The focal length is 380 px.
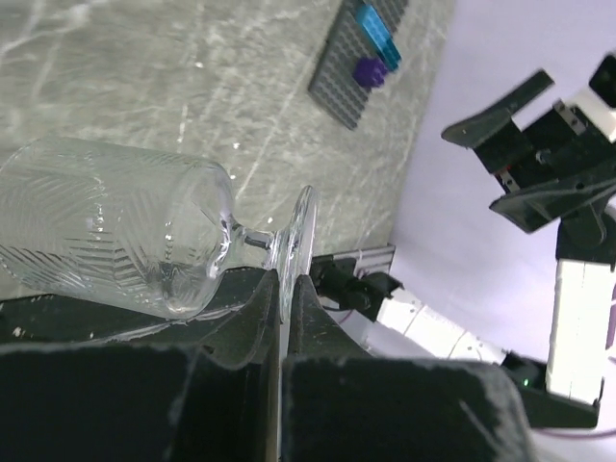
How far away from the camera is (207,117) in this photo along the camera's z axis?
44.2cm

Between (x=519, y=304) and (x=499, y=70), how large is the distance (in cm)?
49.6

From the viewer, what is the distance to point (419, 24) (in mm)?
717

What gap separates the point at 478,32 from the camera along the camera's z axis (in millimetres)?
810

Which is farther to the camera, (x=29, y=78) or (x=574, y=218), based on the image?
(x=574, y=218)

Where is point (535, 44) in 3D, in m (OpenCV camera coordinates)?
(0.459, -0.378, 0.746)

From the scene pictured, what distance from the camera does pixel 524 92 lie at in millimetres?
380

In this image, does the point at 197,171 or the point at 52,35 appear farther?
the point at 52,35

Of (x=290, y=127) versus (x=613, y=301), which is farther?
(x=290, y=127)

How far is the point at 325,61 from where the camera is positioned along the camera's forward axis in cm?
53.6

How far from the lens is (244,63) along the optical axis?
45.6 centimetres

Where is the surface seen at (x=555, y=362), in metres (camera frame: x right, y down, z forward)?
(0.314, 0.163, 0.470)

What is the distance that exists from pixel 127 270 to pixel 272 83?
42.8 centimetres

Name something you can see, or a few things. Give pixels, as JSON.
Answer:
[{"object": "glass", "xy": [115, 226]}]

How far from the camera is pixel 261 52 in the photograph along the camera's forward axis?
46.9cm

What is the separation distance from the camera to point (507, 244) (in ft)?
2.606

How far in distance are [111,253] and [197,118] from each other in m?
0.342
